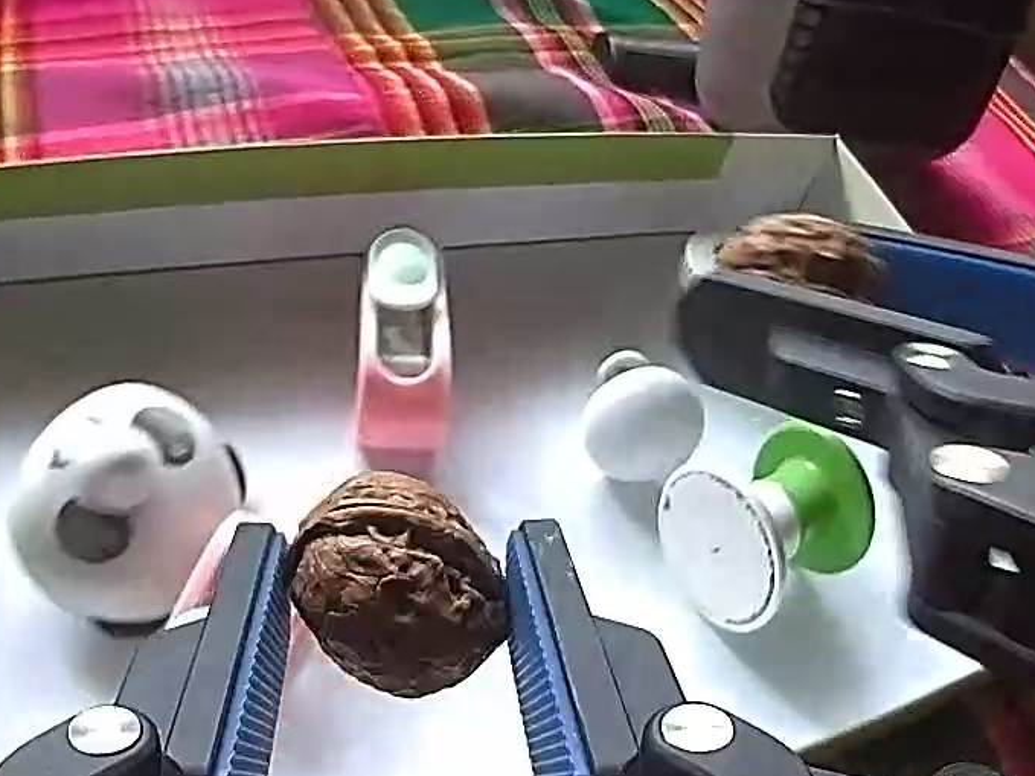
Input: Any idea how wide the walnut near <395, 601> is?
Output: About 0.9 inches.
Input: Distance of the panda toy near <122, 502> from the lens?
Output: About 6.0 inches.
Input: Roughly how far is the panda toy near <122, 502> from the white tray near <333, 168> in the actual scene?
Output: About 3.5 inches.
